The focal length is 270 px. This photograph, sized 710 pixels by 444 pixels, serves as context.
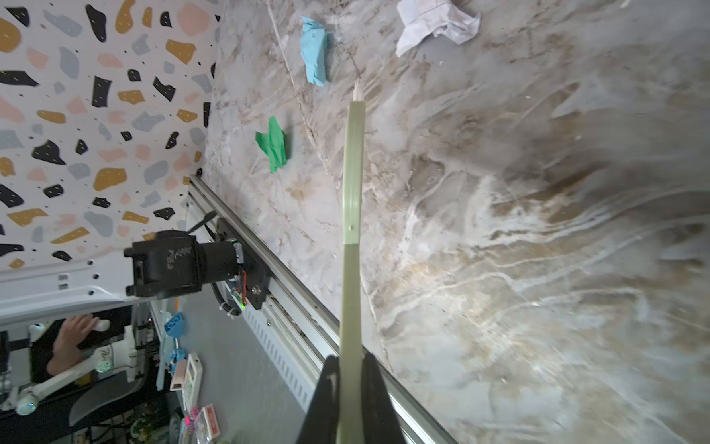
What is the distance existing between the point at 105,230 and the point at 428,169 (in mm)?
717

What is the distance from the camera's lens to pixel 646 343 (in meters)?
0.15

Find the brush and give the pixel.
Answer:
(353, 186)

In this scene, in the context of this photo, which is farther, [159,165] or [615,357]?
[159,165]

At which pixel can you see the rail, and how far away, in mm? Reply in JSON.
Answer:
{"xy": [300, 305], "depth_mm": 370}

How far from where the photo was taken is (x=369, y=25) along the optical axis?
0.903 feet

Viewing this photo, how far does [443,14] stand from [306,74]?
20.0cm

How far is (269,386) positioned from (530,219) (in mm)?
416

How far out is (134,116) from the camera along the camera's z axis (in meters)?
0.55

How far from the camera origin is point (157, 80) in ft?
1.80

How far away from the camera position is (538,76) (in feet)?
0.59

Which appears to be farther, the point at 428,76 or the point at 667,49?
the point at 428,76

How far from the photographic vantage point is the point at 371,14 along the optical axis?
27.3 centimetres

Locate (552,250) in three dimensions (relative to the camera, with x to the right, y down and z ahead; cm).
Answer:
(12.9, 1.7, 17.8)

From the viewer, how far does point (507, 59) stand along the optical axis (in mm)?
193

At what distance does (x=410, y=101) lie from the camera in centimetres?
24.6

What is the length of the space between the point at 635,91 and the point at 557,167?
0.05 meters

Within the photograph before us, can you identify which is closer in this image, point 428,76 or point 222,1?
point 428,76

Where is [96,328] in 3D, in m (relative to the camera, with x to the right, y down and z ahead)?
(-1.059, 0.408, 1.084)
